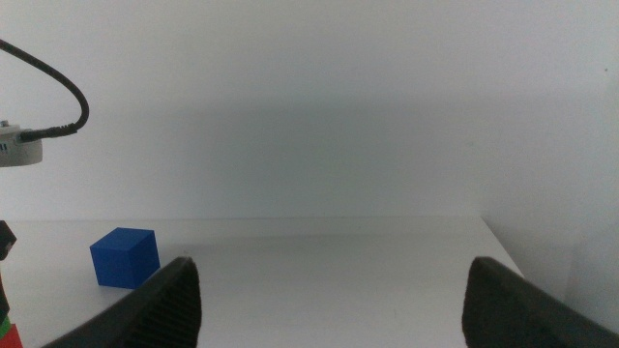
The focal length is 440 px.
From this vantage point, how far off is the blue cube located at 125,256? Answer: Somewhere near 19.0 in.
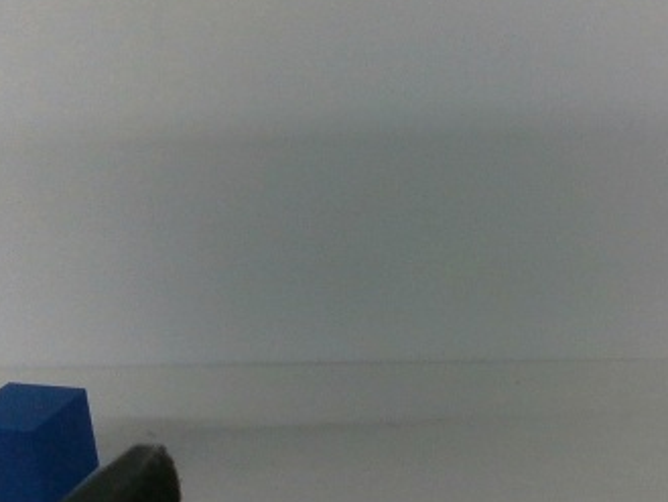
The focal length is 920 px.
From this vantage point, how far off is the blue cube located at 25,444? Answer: Somewhere near 19.4 in.
